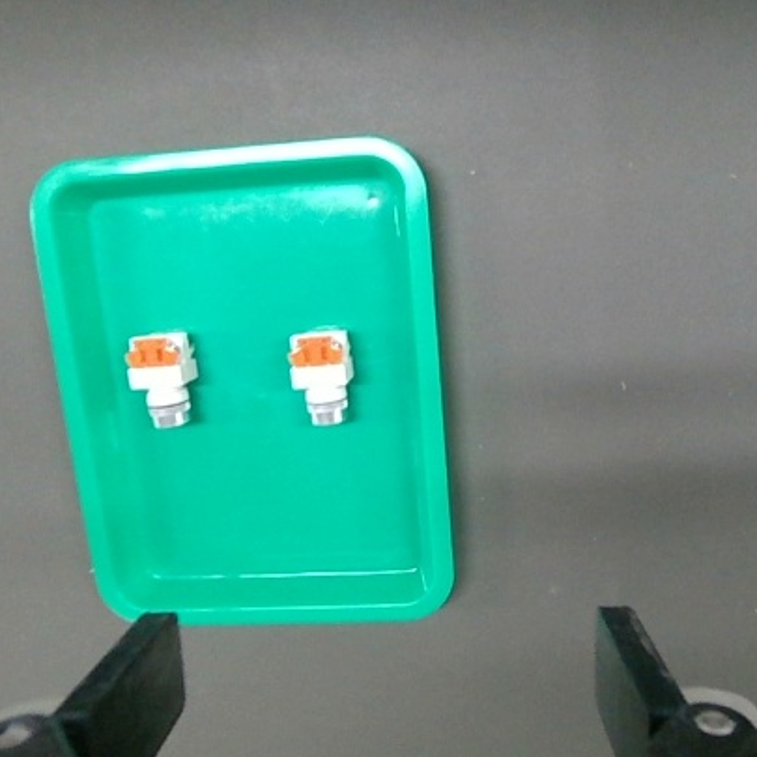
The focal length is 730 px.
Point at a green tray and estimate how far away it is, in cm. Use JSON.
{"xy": [238, 516], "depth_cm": 54.1}
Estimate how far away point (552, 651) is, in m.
0.546
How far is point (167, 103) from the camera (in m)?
0.482
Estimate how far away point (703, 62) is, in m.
0.452
